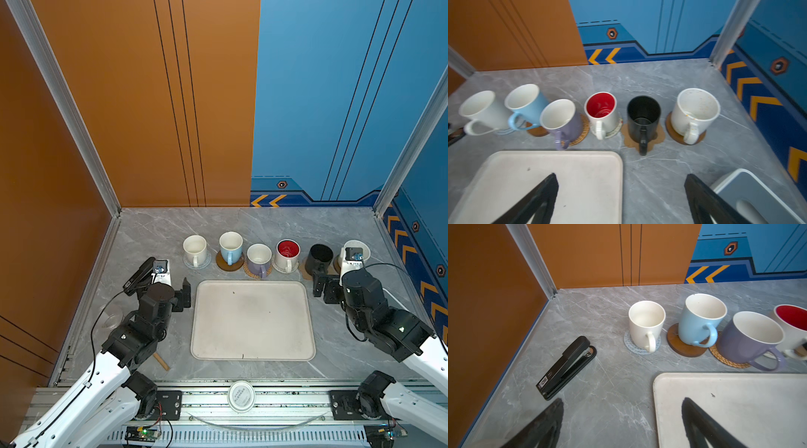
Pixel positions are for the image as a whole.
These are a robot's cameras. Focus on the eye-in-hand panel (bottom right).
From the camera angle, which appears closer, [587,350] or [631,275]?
[587,350]

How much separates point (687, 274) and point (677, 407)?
0.506 m

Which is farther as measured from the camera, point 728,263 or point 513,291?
point 728,263

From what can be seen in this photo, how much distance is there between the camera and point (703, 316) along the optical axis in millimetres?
328

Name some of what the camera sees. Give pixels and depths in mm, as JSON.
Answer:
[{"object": "grey-blue mat", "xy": [638, 350], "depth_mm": 348}, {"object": "black stapler", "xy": [566, 367], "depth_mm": 292}]

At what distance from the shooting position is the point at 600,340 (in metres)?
0.384

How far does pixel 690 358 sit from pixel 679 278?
0.377 m

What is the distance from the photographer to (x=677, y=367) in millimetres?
318

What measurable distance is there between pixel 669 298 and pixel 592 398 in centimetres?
41.9

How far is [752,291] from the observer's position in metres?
0.484

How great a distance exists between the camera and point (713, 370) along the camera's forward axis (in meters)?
0.307

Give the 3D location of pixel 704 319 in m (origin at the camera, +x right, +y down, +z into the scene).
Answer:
(0.168, -0.026, 0.259)

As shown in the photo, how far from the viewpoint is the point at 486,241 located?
1.118 feet

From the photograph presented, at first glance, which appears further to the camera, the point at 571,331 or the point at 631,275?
the point at 631,275

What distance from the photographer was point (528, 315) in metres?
0.488

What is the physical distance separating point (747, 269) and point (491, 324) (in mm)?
938

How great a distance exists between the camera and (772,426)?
234mm

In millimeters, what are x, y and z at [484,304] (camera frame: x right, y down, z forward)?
(-373, -73, 338)
